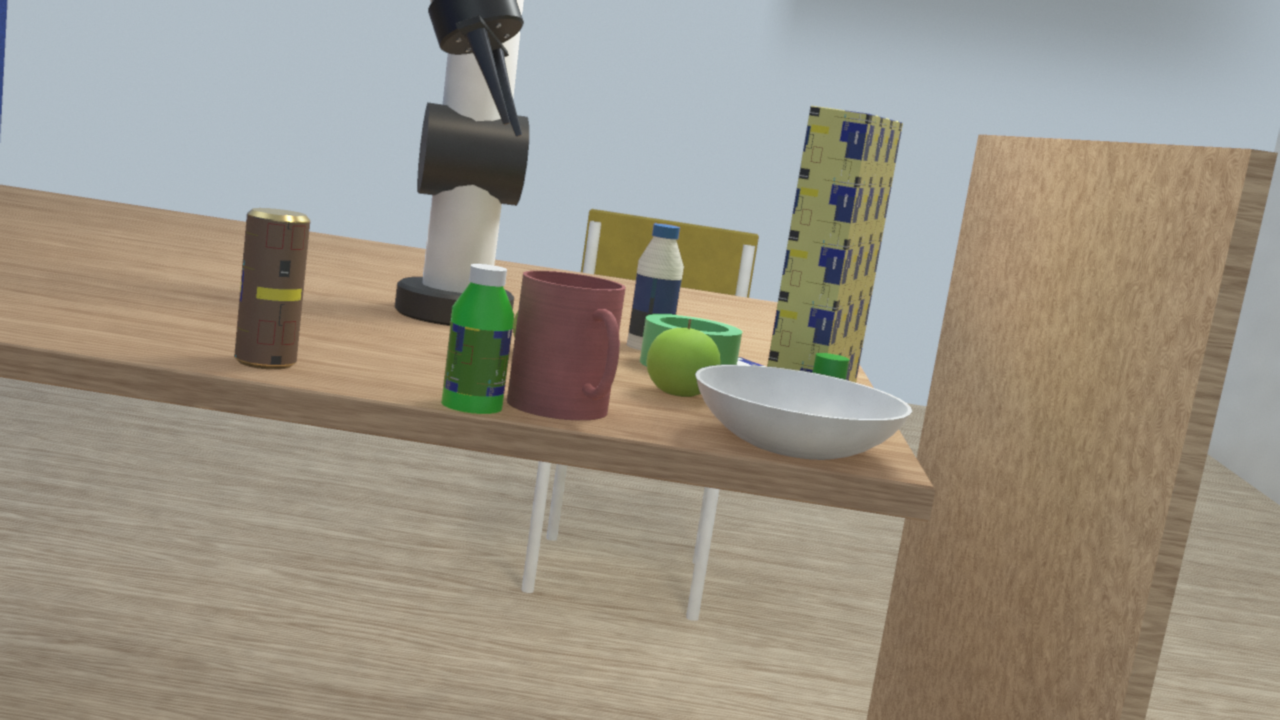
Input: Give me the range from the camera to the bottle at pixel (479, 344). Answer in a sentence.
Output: The bottle at pixel (479, 344) is at a depth of 3.5 ft.
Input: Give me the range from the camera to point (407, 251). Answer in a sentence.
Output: Point (407, 251) is at a depth of 6.6 ft.
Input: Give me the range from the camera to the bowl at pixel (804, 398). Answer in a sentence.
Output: The bowl at pixel (804, 398) is at a depth of 4.0 ft.
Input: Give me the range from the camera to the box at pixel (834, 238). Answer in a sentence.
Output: The box at pixel (834, 238) is at a depth of 4.1 ft.
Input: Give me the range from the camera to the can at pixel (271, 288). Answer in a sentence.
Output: The can at pixel (271, 288) is at a depth of 3.6 ft.
